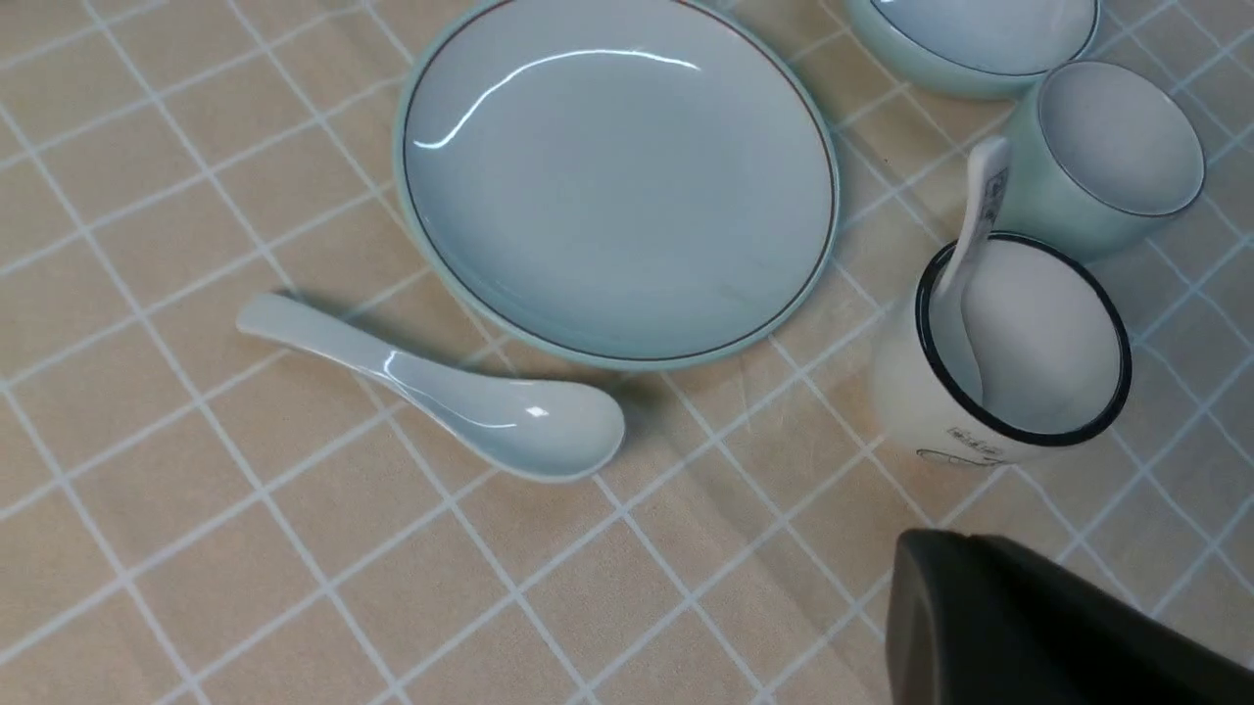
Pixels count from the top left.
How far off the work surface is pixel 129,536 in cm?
0.0 cm
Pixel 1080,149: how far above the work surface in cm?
4.7 cm
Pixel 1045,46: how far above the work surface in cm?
0.0 cm
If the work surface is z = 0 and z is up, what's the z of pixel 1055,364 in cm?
5.5 cm
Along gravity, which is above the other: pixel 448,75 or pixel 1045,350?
Pixel 1045,350
